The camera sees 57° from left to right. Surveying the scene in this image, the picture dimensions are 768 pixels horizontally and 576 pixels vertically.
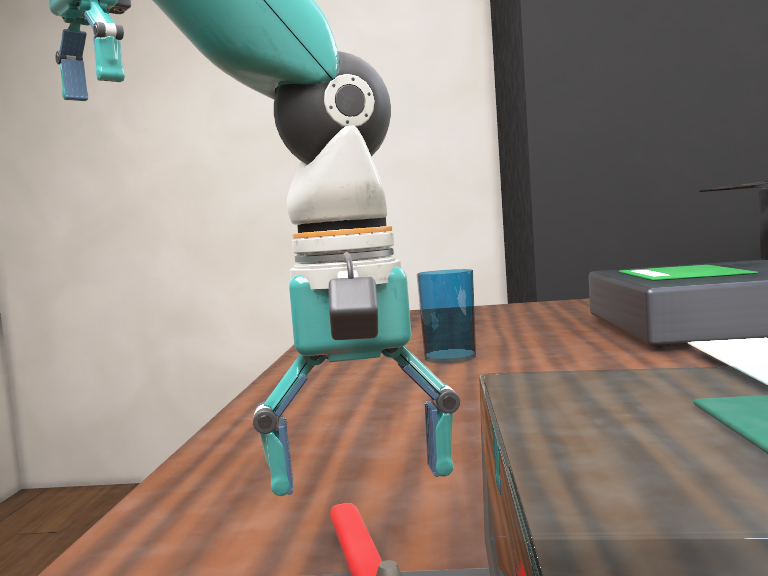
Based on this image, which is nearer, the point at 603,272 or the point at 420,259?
the point at 603,272

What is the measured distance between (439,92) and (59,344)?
1829mm

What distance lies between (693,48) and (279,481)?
1.873 meters

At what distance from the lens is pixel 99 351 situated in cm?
285.6

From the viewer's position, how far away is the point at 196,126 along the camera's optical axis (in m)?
2.750

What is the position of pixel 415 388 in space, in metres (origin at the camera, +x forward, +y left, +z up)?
(1.007, -0.045, -0.144)

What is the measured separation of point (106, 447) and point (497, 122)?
204.4 centimetres

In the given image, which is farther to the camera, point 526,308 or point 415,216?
point 415,216

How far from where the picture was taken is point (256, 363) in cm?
282.1

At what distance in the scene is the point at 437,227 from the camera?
2.729 meters

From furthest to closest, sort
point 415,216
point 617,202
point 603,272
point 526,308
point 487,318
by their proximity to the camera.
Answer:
point 415,216
point 617,202
point 526,308
point 487,318
point 603,272

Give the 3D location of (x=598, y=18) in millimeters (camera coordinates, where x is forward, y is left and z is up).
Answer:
(1898, -580, 728)

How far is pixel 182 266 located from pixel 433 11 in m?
1.388

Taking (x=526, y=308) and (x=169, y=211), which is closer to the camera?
(x=526, y=308)

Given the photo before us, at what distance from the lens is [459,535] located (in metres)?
0.524

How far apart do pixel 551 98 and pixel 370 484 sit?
1534 millimetres

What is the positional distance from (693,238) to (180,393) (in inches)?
78.52

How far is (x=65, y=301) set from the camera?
2.845 metres

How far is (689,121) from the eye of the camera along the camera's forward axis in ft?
6.259

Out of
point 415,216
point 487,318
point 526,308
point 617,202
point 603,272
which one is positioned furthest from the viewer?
point 415,216

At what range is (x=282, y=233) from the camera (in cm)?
276.7

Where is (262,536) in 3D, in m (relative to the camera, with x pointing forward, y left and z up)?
(0.548, 0.095, -0.194)

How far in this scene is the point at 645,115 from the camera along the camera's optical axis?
6.277ft
